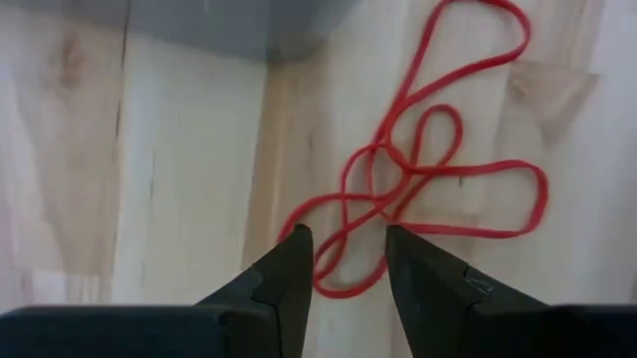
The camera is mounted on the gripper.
Find the depth of the spot at pixel x=57, y=40.
10.1 cm

Tell me the distance from the camera to the spot at pixel x=120, y=60.
10.5 cm

Depth of the spot at pixel x=86, y=185 from the viewer?
10.9 cm

Guess how far the spot at pixel x=599, y=301 is from the lens.
14.5 cm

Give me the range from the camera to the spot at pixel x=497, y=35.
12.3 cm

Looking at this photo, what's the depth of the spot at pixel x=31, y=244?
10.9 cm

camera to the spot at pixel x=78, y=295 distance pls
11.4 cm

